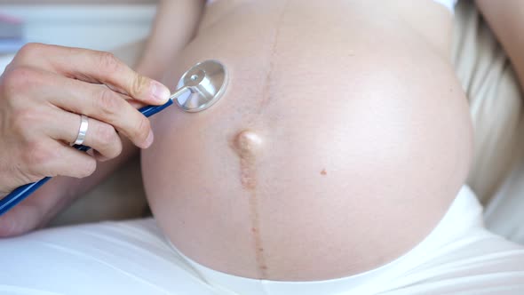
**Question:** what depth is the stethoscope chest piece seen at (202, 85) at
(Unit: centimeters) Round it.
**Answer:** Its depth is about 44 centimeters.

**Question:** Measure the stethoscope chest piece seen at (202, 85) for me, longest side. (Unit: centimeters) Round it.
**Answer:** close to 4 centimeters

